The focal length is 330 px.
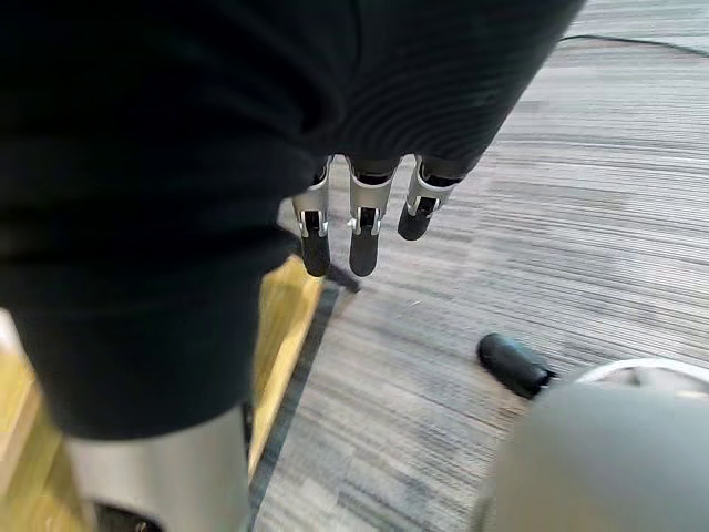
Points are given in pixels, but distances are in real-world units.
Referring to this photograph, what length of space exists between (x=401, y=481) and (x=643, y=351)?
1.296 feet

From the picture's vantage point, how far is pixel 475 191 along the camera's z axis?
24.24 inches

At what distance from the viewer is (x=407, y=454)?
542 millimetres

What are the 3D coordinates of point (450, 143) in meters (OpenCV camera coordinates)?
(0.024, -0.030, 0.076)

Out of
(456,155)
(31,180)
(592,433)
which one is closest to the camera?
(31,180)

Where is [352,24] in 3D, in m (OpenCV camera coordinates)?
(0.001, -0.033, 0.044)

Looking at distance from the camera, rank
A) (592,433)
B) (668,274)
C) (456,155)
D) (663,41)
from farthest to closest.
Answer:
(663,41)
(668,274)
(592,433)
(456,155)

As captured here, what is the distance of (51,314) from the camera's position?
0.142ft

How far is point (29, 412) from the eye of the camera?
0.892ft

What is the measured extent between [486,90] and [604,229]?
58.3 centimetres

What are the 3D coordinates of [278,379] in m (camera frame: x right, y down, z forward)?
(-0.115, 0.176, 0.572)

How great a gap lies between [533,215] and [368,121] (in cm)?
58.9

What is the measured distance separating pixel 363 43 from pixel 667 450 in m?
0.148

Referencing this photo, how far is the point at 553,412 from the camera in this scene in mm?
138

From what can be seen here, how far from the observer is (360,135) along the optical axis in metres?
0.067

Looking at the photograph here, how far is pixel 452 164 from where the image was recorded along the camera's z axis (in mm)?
93

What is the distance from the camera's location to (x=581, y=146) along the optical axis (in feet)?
1.836

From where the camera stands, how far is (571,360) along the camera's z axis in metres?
0.483

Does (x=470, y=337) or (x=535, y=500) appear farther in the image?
(x=470, y=337)

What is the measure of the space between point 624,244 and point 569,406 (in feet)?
1.609

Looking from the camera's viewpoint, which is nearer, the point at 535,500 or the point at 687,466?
the point at 687,466

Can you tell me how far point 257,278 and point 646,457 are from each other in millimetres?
138

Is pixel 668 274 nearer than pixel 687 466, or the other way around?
pixel 687 466
